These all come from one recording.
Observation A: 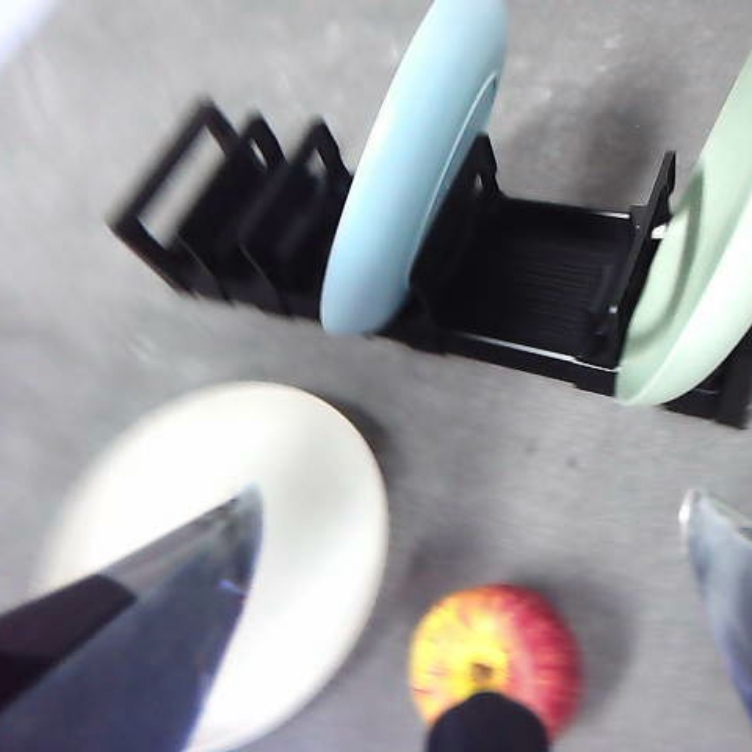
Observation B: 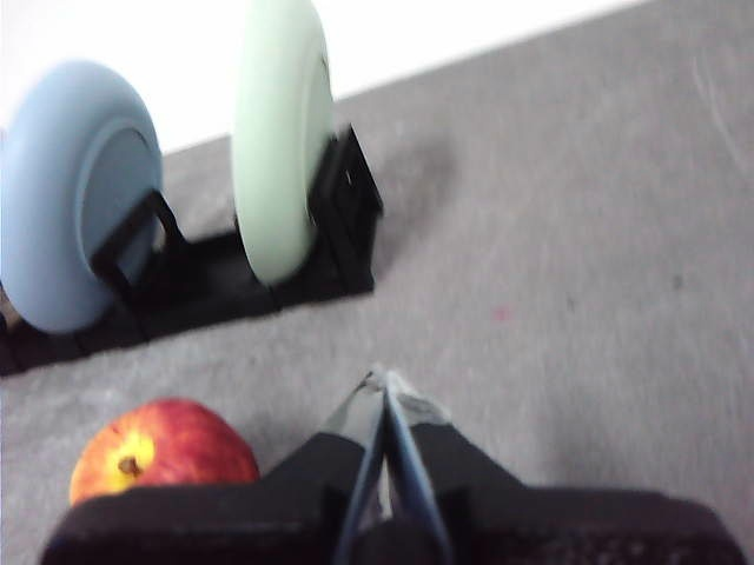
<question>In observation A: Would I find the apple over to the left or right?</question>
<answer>right</answer>
